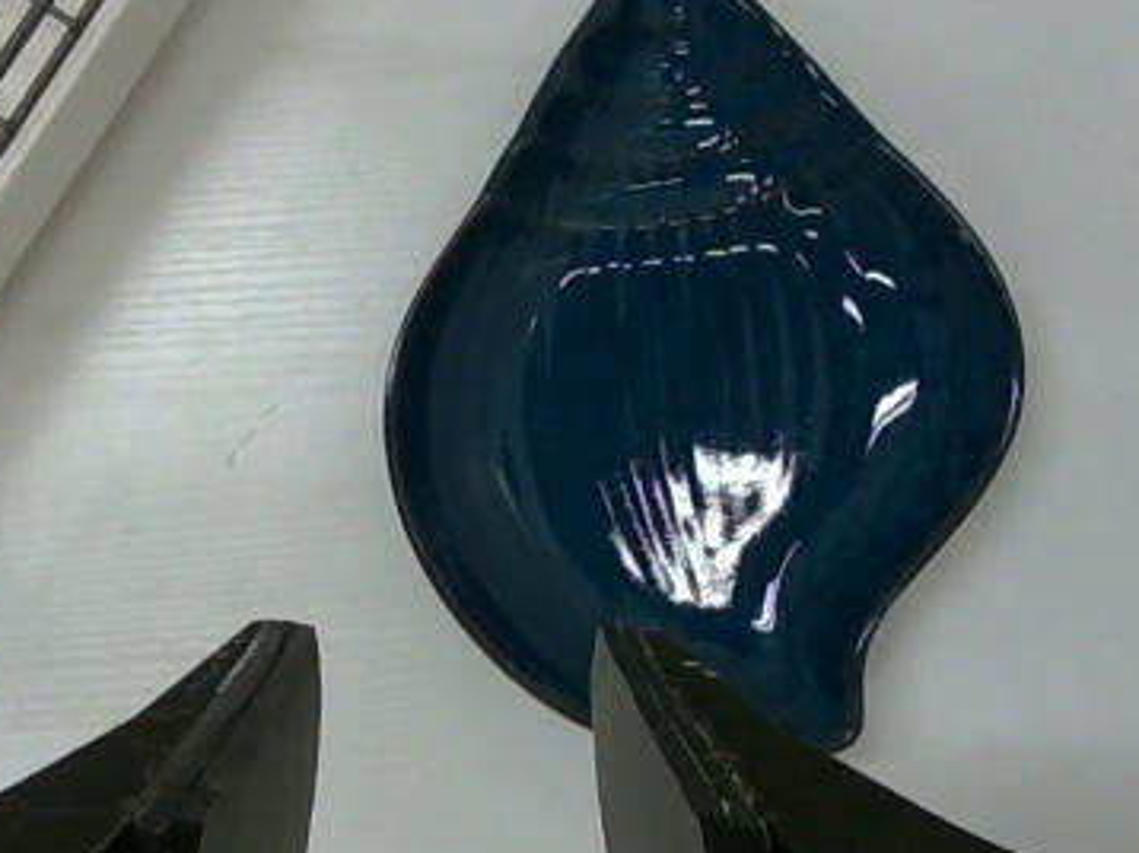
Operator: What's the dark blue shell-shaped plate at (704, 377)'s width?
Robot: about 146 millimeters
